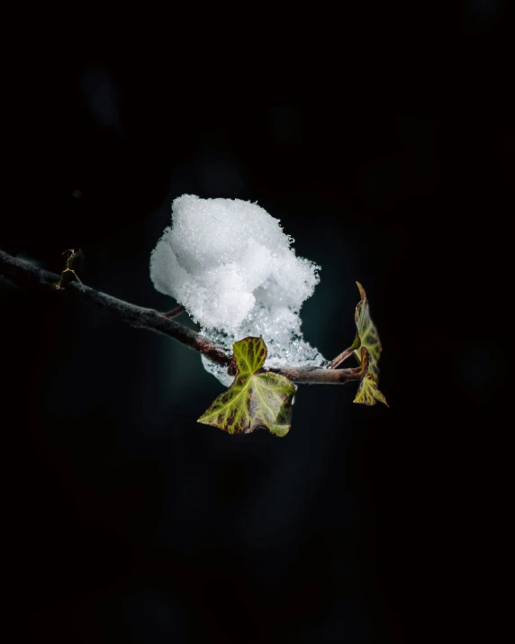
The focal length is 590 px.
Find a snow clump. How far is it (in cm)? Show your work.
Pixel: (237, 277)
Edge pixels: (172, 204), (314, 366)
Size in the image = √((314 − 172)² + (366 − 204)²) = 215 px
True size ≈ 9.2 cm
Depth = focal length × true size / size in the image = 590 × 9.2 / 215 = 25.2 cm
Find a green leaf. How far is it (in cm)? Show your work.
Pixel: (252, 395)
Edge pixels: (246, 432), (262, 338)
Size in the image = √((262 − 246)² + (432 − 338)²) = 95 px
True size ≈ 3.5 cm
Depth = focal length × true size / size in the image = 590 × 3.5 / 95 = 21.7 cm
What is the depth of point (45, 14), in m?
0.303
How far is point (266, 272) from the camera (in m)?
0.253
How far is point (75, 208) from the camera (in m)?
0.330
